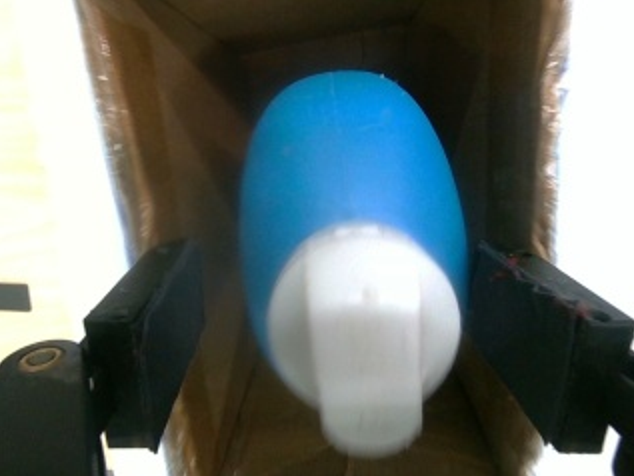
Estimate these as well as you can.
* **depth at the blue bottle near (349, 189):** 7.8 cm
* **depth at the white cap near (363, 339):** 7.0 cm
* **distance from camera to the surface at (327, 19):** 20.2 cm
* **depth at the surface at (485, 107):** 13.0 cm
* **the surface at (479, 121) camera depth:** 13.5 cm
